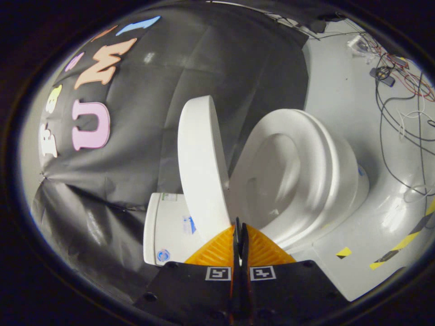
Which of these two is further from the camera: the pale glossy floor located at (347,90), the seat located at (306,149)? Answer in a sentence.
Checking the pale glossy floor located at (347,90) against the seat located at (306,149), the farther from the camera turns out to be the pale glossy floor.

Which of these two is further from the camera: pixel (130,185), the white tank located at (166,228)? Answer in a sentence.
Checking pixel (130,185) against the white tank located at (166,228), the farther from the camera turns out to be pixel (130,185).

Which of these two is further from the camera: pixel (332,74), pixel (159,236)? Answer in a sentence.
Checking pixel (332,74) against pixel (159,236), the farther from the camera turns out to be pixel (332,74).

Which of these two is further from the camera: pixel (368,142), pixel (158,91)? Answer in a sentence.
Checking pixel (368,142) against pixel (158,91), the farther from the camera turns out to be pixel (158,91).

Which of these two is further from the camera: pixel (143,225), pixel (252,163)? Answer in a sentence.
Checking pixel (143,225) against pixel (252,163), the farther from the camera turns out to be pixel (143,225).

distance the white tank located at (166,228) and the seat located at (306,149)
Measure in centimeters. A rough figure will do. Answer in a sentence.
In the real scene, the white tank located at (166,228) and the seat located at (306,149) are separated by 45 centimeters, point to point.

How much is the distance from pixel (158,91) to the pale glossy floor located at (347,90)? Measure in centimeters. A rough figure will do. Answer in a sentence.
A string stretched from pixel (158,91) to the pale glossy floor located at (347,90) would measure 86 centimeters.

